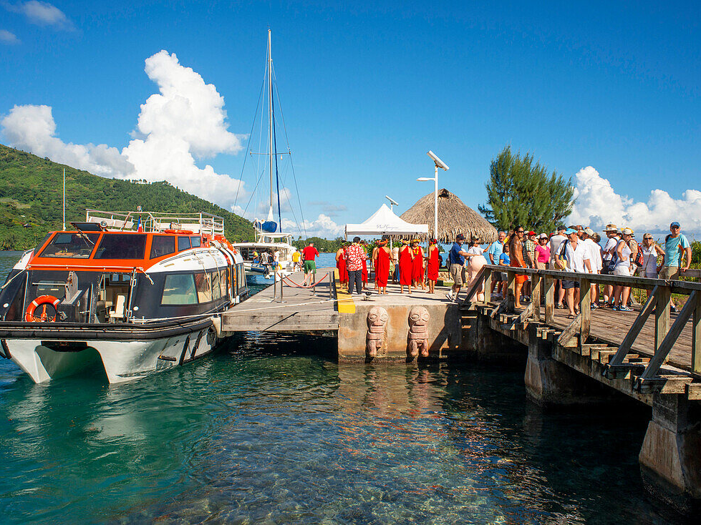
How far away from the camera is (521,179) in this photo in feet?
122

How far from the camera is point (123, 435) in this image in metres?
8.13

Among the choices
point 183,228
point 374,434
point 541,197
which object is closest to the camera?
point 374,434

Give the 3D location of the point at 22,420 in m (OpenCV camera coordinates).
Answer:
(-6.18, 2.98, 8.80)

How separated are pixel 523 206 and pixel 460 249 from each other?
2451cm

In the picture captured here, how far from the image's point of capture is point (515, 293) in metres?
11.0

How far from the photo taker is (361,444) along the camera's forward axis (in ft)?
25.4

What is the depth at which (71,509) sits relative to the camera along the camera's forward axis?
5.85 m

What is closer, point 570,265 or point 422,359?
point 570,265

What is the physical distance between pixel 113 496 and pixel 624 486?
682cm

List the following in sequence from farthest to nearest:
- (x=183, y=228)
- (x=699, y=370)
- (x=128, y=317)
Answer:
(x=183, y=228)
(x=128, y=317)
(x=699, y=370)

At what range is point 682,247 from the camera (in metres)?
9.54

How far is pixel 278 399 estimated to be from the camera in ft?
33.2

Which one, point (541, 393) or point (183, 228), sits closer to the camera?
point (541, 393)

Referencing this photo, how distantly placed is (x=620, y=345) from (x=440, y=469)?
3.09 meters

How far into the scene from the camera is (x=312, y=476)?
666 centimetres

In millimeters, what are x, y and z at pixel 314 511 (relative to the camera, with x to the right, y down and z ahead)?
(-442, 3072, 5754)

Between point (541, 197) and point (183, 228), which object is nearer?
point (183, 228)

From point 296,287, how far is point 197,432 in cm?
1256

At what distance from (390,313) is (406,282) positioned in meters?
3.86

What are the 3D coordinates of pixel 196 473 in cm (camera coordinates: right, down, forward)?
(-224, 307, 678)

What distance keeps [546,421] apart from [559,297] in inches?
138

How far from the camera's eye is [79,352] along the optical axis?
11.8 m
